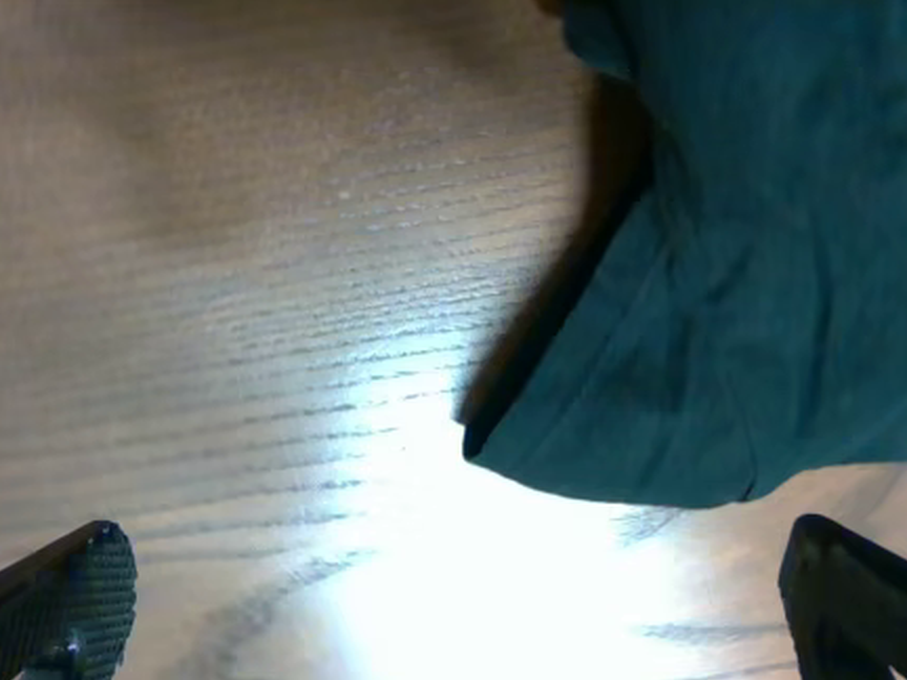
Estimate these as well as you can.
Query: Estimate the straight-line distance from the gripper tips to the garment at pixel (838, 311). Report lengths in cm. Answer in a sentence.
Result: From the fingertips, the distance to the garment comes to 14.0 cm.
